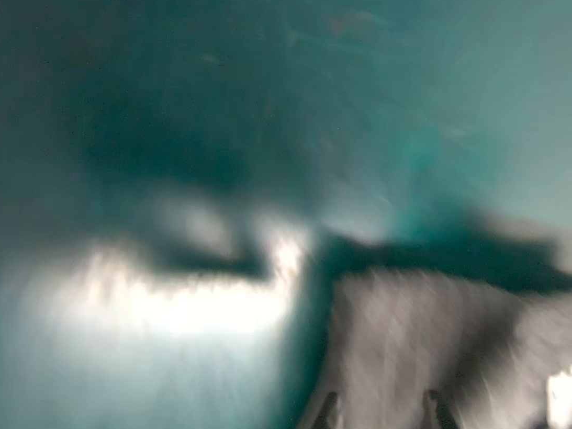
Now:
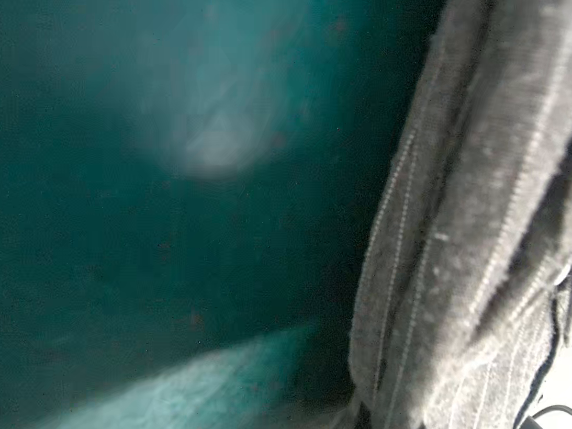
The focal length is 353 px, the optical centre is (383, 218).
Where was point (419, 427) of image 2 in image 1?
moved
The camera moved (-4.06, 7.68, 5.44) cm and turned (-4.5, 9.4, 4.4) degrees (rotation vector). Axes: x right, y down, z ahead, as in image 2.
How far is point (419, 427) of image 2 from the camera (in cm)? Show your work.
In image 1: it moved, so can't triangulate
Depth ≈ 7.8 cm
